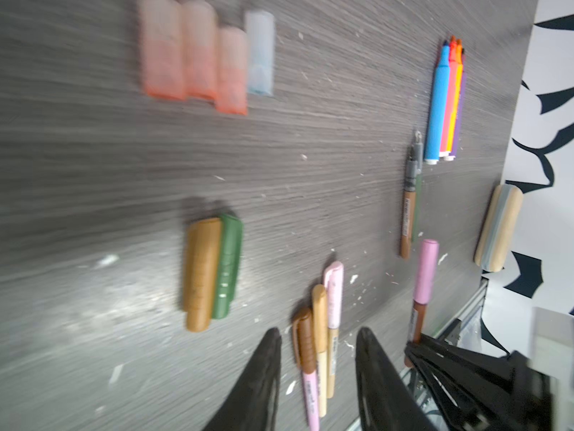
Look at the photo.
how far away is the green pen seen at [416, 215] from the camera in this shot
A rough figure will do.
~27cm.
Am I right that point [310, 134] is closer to the camera than the loose tan cap seen at [202, 272], or not? Write 1 for yes and 0 for no.
0
Could you work out the distance between the green cap seen at [229, 265] and point [530, 200]? A rough figure will do.
~71cm.
Depth estimate for the green cap seen at [229, 265], please. A rough figure will do.
~14cm.
For this image, determine the depth of point [99, 124]. A rough figure will do.
~11cm.
Nearer to camera: point [246, 330], or point [64, 266]?
Point [64, 266].
Estimate the true distance between the green pen seen at [416, 215] and the loose tan cap seen at [202, 272]. A rough figure will do.
~24cm.
Camera distance of point [530, 200]? A rough figure will do.
~50cm.
